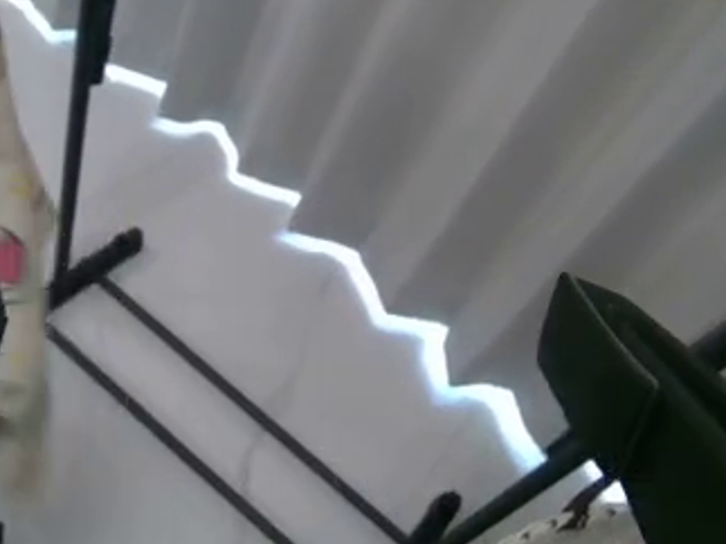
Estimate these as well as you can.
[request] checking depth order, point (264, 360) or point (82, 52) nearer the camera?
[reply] point (82, 52)
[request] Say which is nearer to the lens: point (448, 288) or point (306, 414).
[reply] point (306, 414)
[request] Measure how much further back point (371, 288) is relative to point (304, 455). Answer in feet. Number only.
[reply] 0.9
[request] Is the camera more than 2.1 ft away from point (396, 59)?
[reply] yes
